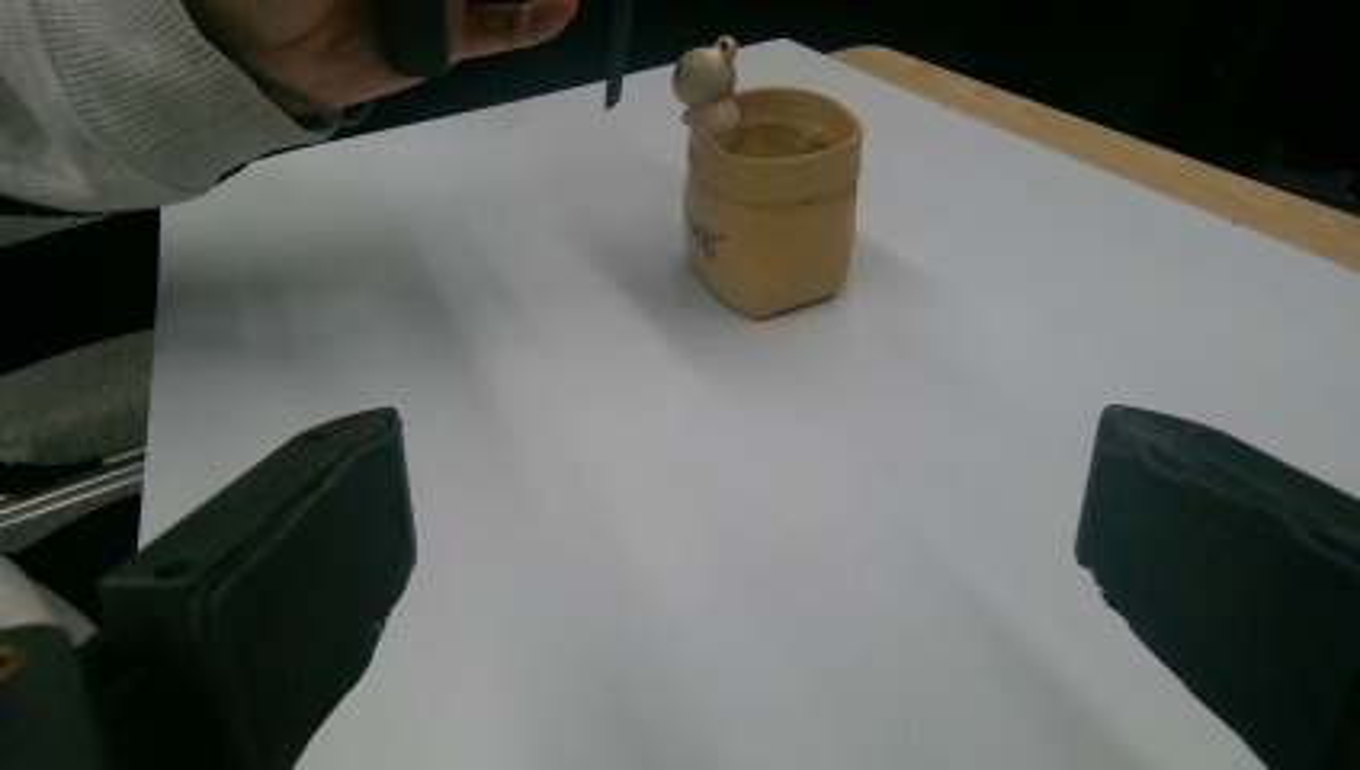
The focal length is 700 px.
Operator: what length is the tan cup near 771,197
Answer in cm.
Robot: Around 10.3 centimeters, longest side.
